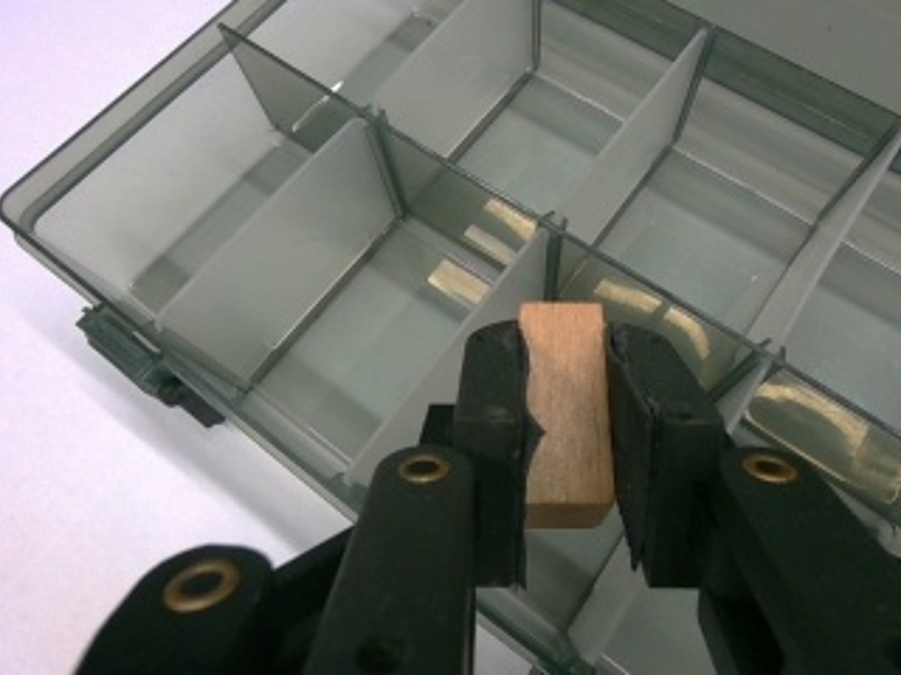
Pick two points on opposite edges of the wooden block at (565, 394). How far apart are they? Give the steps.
True size ≈ 3.4 cm
Endpoints: (562, 306), (571, 528)
Size in the image = √((571 − 562)² + (528 − 306)²) = 222 px
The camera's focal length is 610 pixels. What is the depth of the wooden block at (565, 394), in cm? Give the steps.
Distance = focal length × true size / size in the image = 610 × 3.4 / 222 = 9.3 cm
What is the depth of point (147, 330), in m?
0.114
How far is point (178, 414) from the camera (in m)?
0.152
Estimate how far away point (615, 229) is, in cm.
16.6
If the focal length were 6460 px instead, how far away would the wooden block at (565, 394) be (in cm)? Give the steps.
Distance = focal length × true size / size in the image = 6460 × 3.4 / 222 = 98.9 cm
